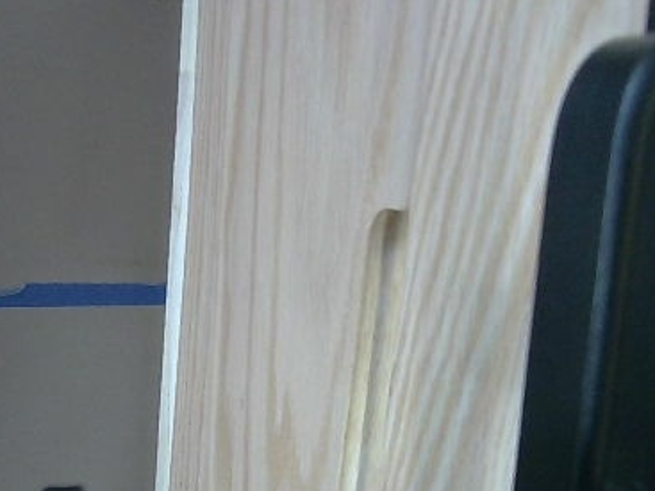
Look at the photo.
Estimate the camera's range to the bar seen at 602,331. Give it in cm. 13.0 cm
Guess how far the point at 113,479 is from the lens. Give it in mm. 363 mm
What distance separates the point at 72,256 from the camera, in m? 0.338 m
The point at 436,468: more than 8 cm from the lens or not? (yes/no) yes
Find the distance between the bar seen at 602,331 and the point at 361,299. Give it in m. 0.108 m
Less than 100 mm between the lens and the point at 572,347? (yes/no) no
